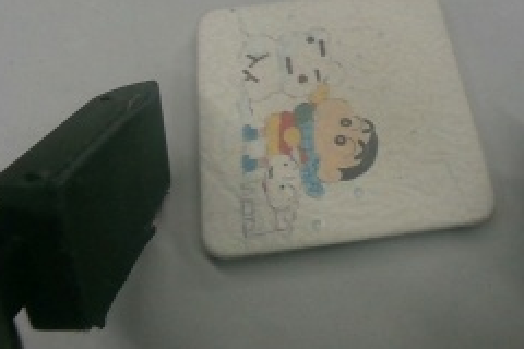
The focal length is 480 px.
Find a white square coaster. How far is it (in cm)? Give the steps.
Location: (341, 158)
Edge pixels: (202, 136), (466, 103)
Size in the image = √((466 − 202)² + (136 − 103)²) = 266 px
True size ≈ 5.6 cm
Distance = focal length × true size ÷ size in the image = 480 × 5.6 ÷ 266 = 10.1 cm
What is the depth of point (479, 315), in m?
0.089
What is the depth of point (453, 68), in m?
0.105
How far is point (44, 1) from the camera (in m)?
0.120
